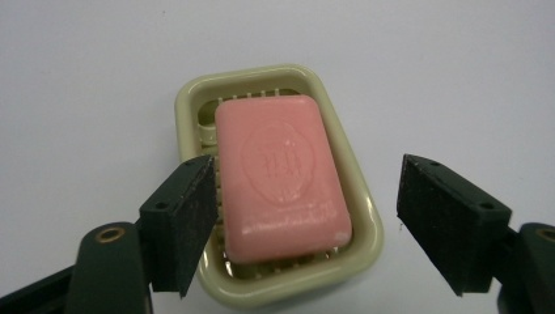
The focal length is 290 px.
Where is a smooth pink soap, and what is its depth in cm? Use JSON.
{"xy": [282, 177], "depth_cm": 12.6}
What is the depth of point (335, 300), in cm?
14.3
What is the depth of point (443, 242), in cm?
7.8
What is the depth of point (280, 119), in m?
0.140
